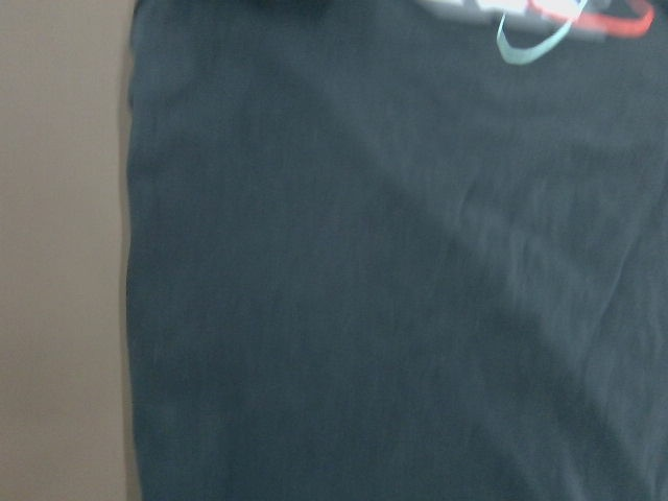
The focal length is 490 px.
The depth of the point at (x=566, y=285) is 31.3cm.
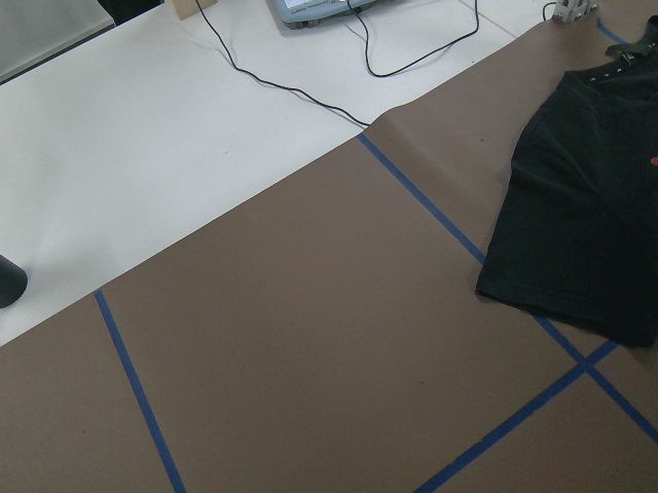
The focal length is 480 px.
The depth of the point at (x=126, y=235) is 77.1cm.
